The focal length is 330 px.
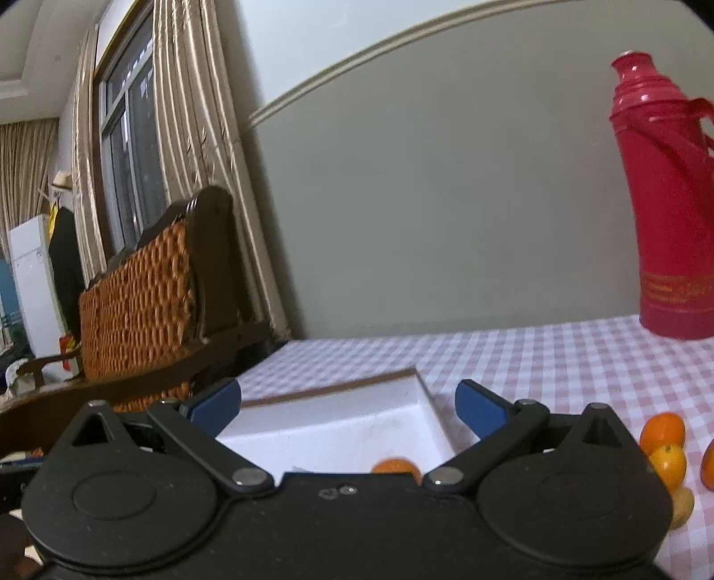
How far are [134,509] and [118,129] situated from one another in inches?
90.65

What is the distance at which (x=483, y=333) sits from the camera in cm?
49.6

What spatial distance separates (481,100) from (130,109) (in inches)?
67.94

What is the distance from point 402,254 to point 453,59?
0.371m

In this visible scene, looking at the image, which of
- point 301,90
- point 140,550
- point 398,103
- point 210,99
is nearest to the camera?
point 140,550

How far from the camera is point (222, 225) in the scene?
27.62 inches

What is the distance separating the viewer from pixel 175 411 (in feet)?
0.264

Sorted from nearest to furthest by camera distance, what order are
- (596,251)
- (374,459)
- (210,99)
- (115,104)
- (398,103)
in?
(374,459) < (596,251) < (398,103) < (210,99) < (115,104)

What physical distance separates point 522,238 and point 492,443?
0.487 m

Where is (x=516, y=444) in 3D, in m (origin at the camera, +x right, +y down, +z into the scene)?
(0.039, 0.033, 0.066)

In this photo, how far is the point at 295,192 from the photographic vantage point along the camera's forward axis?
691 mm

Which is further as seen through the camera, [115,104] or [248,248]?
[115,104]

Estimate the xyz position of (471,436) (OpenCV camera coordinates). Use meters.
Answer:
(0.109, 0.120, 0.266)

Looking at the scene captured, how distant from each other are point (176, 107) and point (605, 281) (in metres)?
1.067

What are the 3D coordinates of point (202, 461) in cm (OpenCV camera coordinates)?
(-3.1, 3.4, 6.0)

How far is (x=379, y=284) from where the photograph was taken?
0.636 m

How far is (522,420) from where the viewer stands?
7.6 cm

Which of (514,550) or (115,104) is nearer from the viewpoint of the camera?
(514,550)

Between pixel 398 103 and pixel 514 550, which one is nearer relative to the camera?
pixel 514 550

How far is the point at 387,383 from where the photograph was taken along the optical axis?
34.0cm

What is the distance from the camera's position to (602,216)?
385 millimetres

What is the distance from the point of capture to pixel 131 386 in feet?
1.463

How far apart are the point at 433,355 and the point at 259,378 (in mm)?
297
